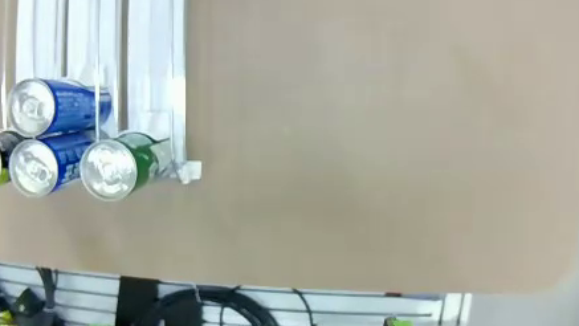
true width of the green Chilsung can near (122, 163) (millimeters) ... 47
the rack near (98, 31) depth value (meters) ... 0.506
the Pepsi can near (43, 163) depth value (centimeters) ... 39.4
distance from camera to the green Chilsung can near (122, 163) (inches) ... 15.2
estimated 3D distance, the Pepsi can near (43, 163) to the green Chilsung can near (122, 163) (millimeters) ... 77
